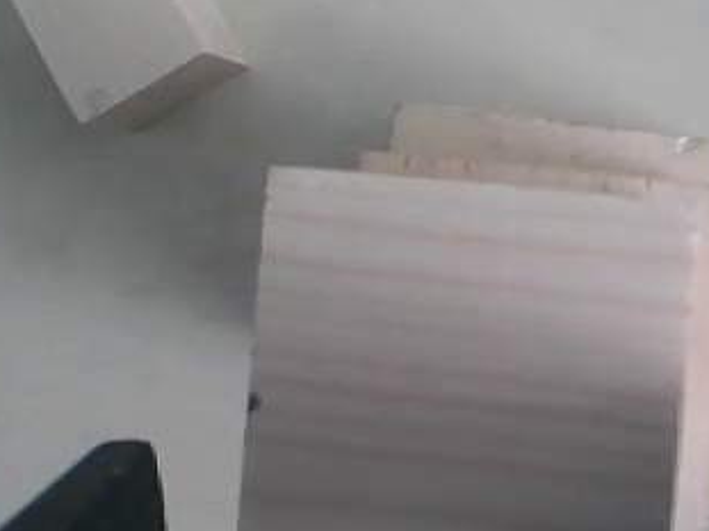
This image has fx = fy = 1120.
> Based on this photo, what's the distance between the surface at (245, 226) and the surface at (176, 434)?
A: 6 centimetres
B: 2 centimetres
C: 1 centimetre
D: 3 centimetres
A: 6 centimetres
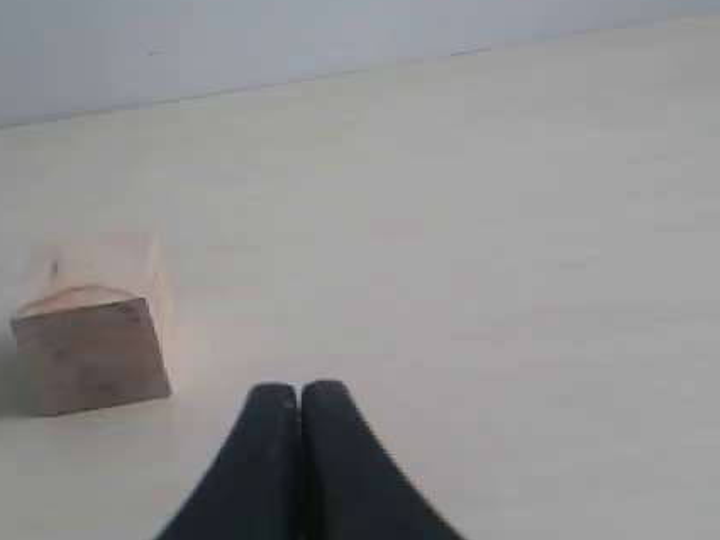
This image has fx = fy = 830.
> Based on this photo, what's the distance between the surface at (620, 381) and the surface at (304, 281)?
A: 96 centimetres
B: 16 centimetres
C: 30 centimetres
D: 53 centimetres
B: 16 centimetres
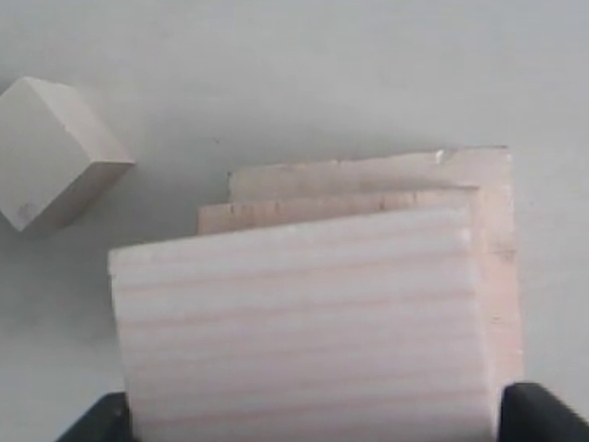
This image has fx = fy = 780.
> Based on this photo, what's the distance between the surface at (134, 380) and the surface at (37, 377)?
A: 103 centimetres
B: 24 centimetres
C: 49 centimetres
B: 24 centimetres
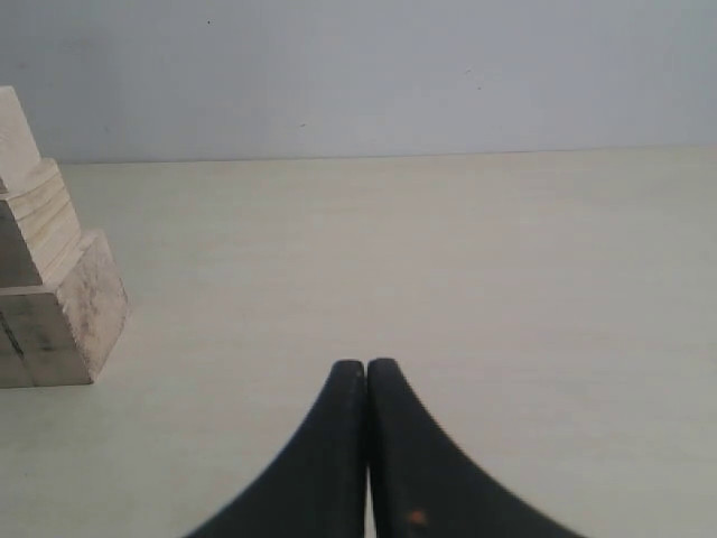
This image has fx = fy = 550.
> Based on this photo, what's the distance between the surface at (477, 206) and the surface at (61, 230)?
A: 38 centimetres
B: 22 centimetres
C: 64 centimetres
A: 38 centimetres
